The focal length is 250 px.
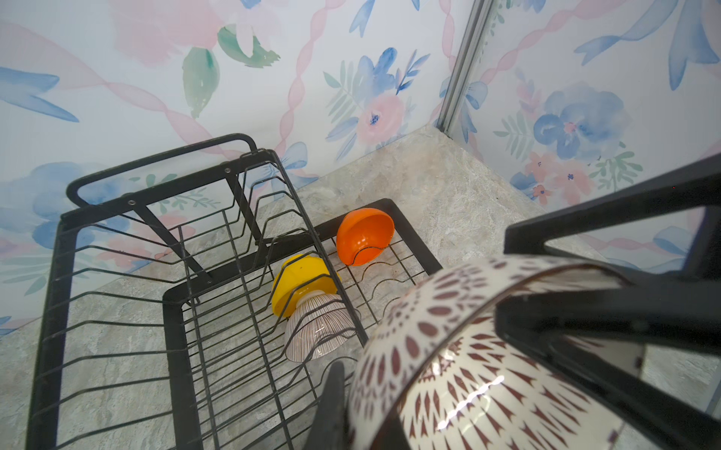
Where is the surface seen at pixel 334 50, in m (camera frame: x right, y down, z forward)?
(-0.034, -0.294, 0.437)

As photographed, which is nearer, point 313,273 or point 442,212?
point 313,273

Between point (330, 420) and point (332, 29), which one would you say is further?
point (332, 29)

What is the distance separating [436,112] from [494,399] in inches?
29.06

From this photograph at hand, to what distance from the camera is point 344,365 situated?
1.298ft

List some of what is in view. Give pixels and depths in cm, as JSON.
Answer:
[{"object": "plain yellow bowl", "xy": [297, 280], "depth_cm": 34.8}, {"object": "plain orange bowl", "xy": [364, 236], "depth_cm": 46.4}, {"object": "pale pink-striped bowl", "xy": [317, 331], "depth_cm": 40.2}]

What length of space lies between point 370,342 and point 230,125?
0.446 meters

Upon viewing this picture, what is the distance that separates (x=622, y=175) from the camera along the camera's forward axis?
48.1 cm

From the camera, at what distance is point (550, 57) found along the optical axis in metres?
0.493

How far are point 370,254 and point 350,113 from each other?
0.955ft

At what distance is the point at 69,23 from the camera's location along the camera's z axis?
0.852ft

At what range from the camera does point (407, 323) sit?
0.220 ft

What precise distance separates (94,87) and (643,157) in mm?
836

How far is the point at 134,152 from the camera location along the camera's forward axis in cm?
36.4

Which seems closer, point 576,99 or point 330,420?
point 330,420

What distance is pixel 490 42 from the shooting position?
57.3cm

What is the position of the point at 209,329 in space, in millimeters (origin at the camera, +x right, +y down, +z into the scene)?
(-241, 154, 418)

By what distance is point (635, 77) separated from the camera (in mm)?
415
